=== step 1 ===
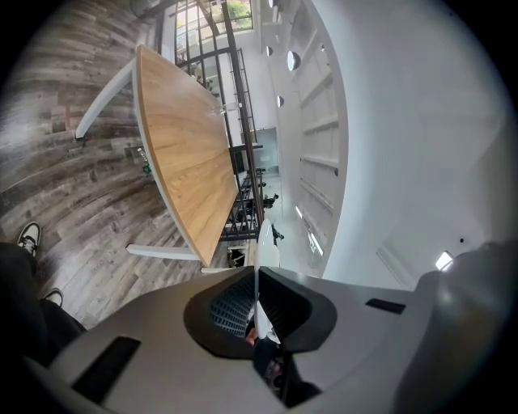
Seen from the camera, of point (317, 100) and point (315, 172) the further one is point (315, 172).
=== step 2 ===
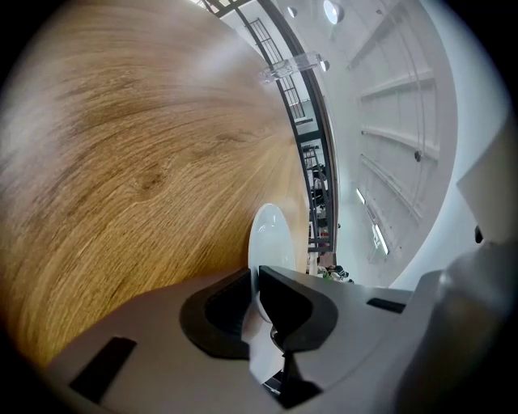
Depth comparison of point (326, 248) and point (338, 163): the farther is point (338, 163).
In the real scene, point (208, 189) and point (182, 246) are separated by 5 cm, point to point.
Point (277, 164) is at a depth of 27 cm.
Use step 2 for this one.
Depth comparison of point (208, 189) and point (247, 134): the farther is point (247, 134).
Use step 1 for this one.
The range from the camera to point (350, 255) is 179 cm.
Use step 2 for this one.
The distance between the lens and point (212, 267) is 9 cm.
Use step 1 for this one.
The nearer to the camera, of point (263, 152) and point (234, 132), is point (234, 132).
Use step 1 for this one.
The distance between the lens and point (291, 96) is 389 cm.
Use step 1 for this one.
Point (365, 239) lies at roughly 163 cm from the camera.
